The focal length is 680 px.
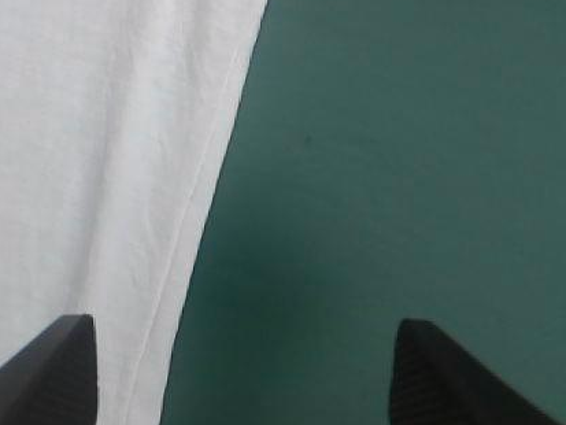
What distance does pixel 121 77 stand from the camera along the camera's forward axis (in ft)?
0.884

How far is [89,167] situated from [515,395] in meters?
0.208

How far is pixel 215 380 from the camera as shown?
275 mm

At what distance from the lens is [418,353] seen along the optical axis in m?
0.108

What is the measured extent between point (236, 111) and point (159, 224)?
0.182 ft

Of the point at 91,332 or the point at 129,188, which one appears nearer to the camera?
the point at 91,332

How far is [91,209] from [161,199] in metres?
0.028

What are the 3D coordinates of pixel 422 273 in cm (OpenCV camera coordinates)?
(5.7, 2.5, 28.2)

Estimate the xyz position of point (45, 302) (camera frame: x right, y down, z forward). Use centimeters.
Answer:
(-9.5, 3.6, 26.7)

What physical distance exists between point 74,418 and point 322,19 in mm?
210

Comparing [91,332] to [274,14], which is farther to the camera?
[274,14]

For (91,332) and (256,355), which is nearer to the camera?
(91,332)

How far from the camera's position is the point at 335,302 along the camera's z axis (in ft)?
0.914

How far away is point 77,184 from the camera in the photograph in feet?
0.878

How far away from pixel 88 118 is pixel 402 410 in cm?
19.4

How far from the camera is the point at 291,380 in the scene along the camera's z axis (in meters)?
0.277

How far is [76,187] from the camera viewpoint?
26.8 cm

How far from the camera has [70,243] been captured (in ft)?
0.878

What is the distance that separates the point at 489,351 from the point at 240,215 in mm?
115

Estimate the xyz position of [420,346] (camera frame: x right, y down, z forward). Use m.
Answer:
(0.021, 0.021, 0.109)

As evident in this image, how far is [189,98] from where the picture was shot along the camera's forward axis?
10.71 inches
